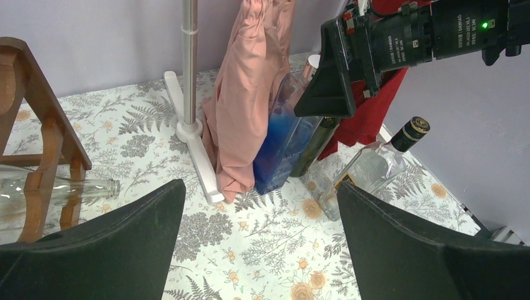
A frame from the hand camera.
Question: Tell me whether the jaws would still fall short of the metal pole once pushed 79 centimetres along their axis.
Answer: no

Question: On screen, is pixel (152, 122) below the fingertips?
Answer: no

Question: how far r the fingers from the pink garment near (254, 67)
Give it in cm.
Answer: about 18.9 centimetres

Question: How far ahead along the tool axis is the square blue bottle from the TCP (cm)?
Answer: about 20.4 centimetres

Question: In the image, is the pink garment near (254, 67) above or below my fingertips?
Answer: above

